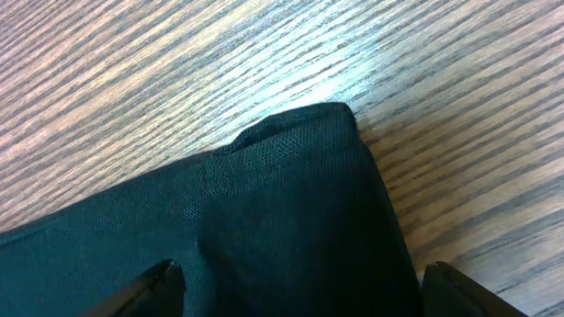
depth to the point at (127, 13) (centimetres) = 12
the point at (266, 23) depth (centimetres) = 11
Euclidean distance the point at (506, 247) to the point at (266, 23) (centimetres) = 10
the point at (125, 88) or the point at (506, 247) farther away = point at (125, 88)
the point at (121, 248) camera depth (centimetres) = 13
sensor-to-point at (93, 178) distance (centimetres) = 13
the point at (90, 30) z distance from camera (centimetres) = 13
